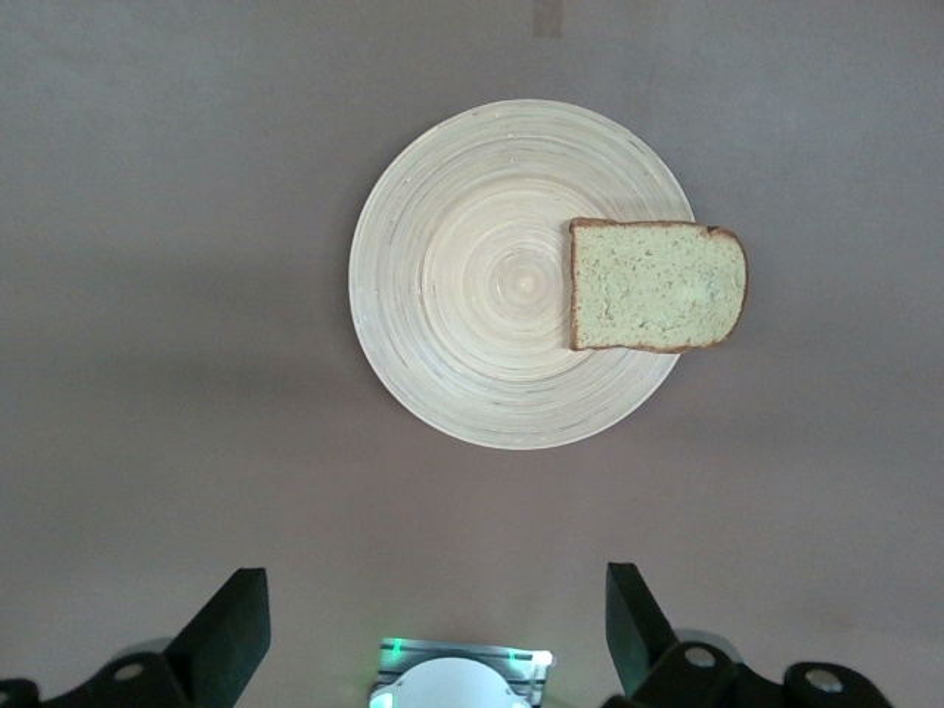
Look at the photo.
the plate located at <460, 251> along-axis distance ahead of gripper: 14 in
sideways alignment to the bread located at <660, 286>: 6 in right
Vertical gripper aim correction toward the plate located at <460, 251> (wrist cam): up
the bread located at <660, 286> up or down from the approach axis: up
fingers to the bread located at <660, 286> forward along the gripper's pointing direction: 13 in
